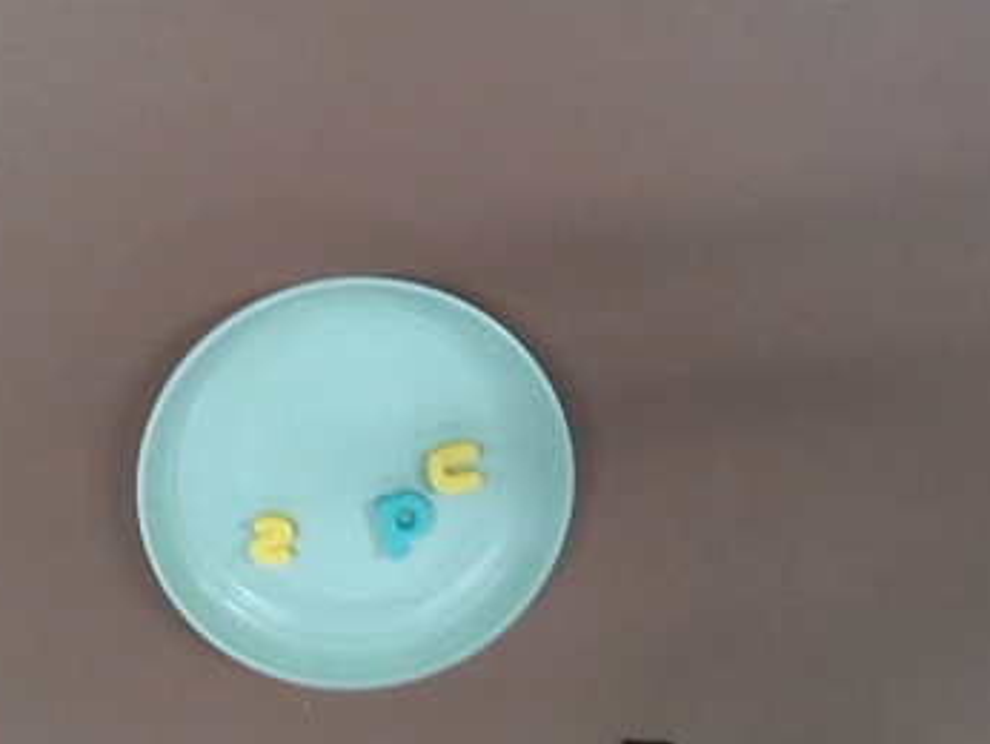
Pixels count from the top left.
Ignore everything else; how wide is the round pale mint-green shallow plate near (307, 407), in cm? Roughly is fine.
Approx. 20 cm
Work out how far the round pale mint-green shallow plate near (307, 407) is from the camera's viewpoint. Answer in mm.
Approx. 510 mm
